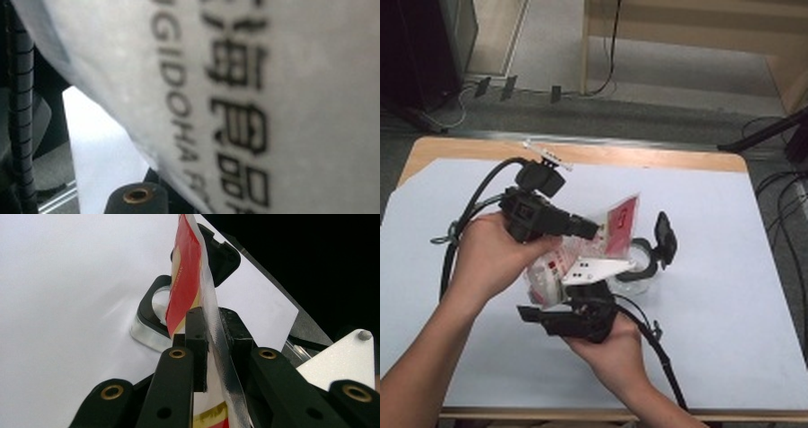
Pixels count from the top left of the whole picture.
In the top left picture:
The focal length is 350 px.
Along the camera's viewing axis, the spot at pixel <79, 118> is 14.3 inches out.
In this image, the depth of the spot at pixel <117, 128> is roughly 12.9 inches.
The depth at the spot at pixel <106, 176> is 11.3 inches.
From the viewpoint of this photo, the spot at pixel <79, 141> is 13.3 inches away.
The spot at pixel <125, 182> lies at roughly 10.7 inches from the camera.
The camera sees the spot at pixel <96, 170> at a depth of 11.8 inches.
The image puts the spot at pixel <82, 184> at a depth of 11.6 inches.
The spot at pixel <117, 128> lies at a distance from the spot at pixel <125, 182> of about 2.7 inches.
